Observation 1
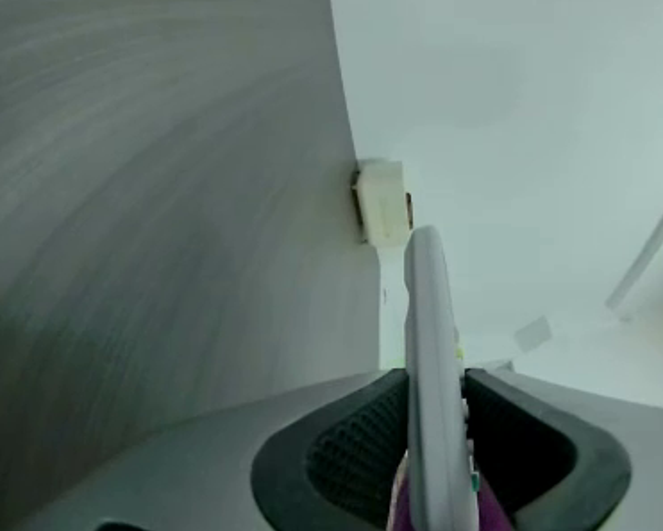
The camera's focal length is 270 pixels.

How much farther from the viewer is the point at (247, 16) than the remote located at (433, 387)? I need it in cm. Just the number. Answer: 11.1
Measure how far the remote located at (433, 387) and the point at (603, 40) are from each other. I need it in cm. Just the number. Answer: 90.1
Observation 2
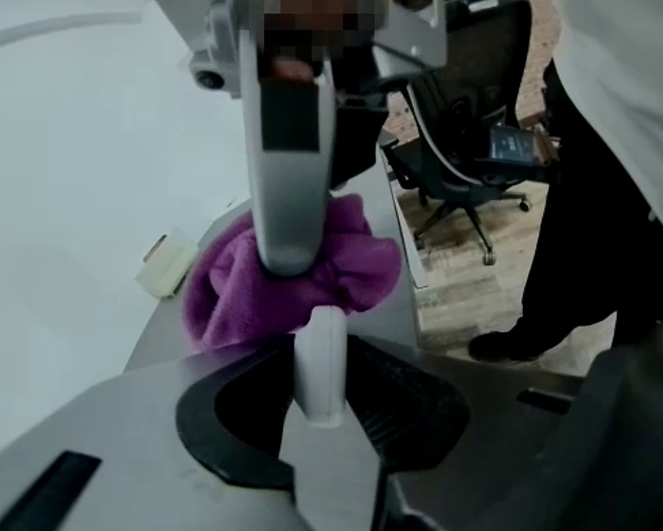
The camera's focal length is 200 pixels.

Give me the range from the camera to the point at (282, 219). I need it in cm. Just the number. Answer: 8.3
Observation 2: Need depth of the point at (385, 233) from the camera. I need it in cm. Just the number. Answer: 25.3
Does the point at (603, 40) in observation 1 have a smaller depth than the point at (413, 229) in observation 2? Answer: Yep
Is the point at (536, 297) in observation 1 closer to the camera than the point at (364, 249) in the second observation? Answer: Nope
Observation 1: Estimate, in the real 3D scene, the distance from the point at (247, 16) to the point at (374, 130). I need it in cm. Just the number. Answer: 51.9
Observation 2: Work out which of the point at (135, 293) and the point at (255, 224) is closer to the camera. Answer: point at (255, 224)
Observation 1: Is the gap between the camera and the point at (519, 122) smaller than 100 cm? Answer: Yep
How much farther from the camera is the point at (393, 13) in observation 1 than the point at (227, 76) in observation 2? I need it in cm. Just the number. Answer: 36.6
